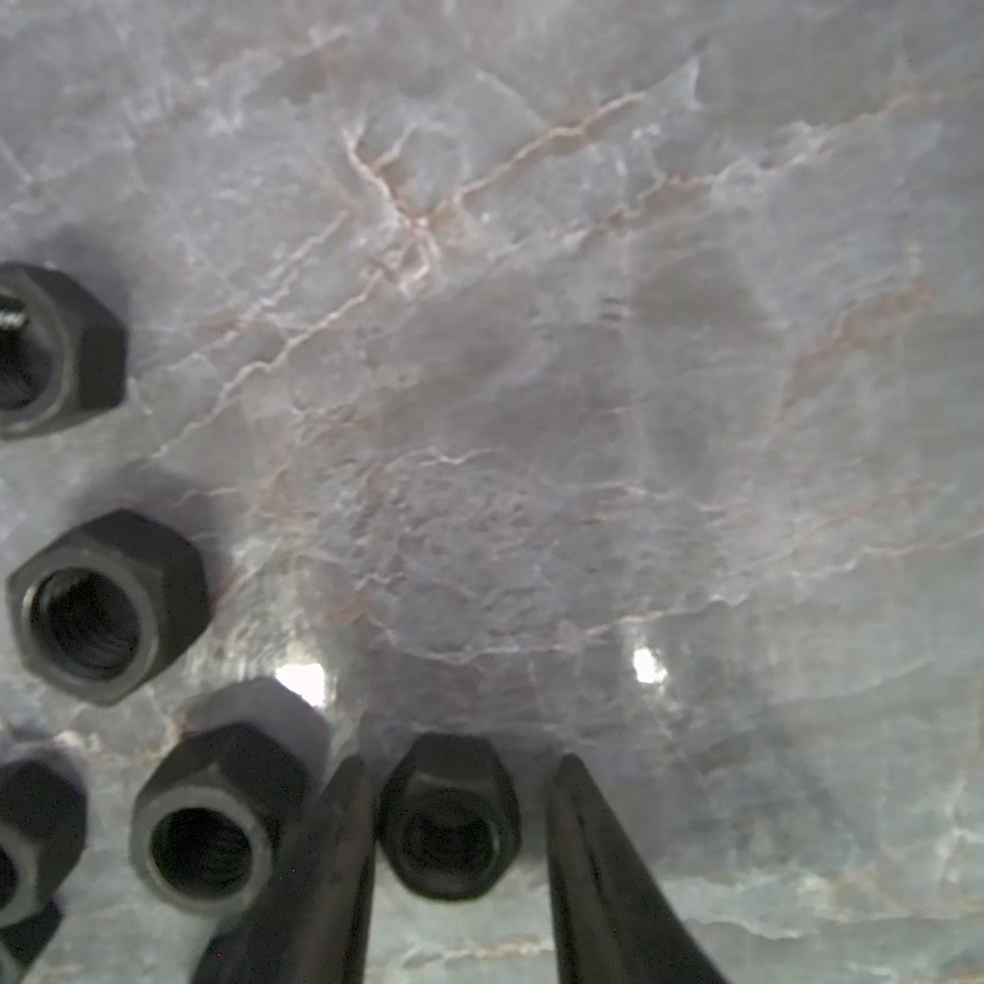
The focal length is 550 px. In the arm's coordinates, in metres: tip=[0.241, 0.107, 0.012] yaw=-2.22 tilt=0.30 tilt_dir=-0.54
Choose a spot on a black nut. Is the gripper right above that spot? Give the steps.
Black nut: at (448, 801)
Where the gripper would land: (454, 796)
Offset right in the image ≈ -0.001 m
Offset up in the image ≈ 0.007 m
Image right, in the arm's axes = (cos(yaw), sin(yaw)) = (cos(-2.22), sin(-2.22)) = (-0.605, -0.797)
Image up, in the arm's axes = (-sin(yaw), cos(yaw)) = (0.797, -0.605)
Move = offset right * image right + offset up * image up = -0.001 * (-0.605, -0.797) + 0.007 * (0.797, -0.605) = (0.006, -0.003) m
Goal = tip + move = (0.241, 0.107) + (0.006, -0.003) = (0.247, 0.104) m
Distance to move = sqrt(0.006^2 + (-0.003)^2) = 0.007 m
Lined up (within 0.02 m)? 0.007 < 0.02, so yes
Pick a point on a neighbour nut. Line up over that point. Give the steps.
Neighbour nut: at (218, 801)
Where the gripper would land: (454, 796)
Offset right in the image ≈ -0.035 m
Offset up in the image ≈ 0.008 m
Image right, in the arm's axes = (cos(yaw), sin(yaw)) = (cos(-2.22), sin(-2.22)) = (-0.605, -0.797)
Image up, in the arm's axes = (-sin(yaw), cos(yaw)) = (0.797, -0.605)
Move = offset right * image right + offset up * image up = -0.035 * (-0.605, -0.797) + 0.008 * (0.797, -0.605) = (0.028, 0.023) m
Goal = tip + move = (0.241, 0.107) + (0.028, 0.023) = (0.269, 0.130) m
Distance to move = sqrt(0.028^2 + 0.023^2) = 0.036 m
Lined up to begin with (within 0.02 m)? 0.036 >= 0.02, so no
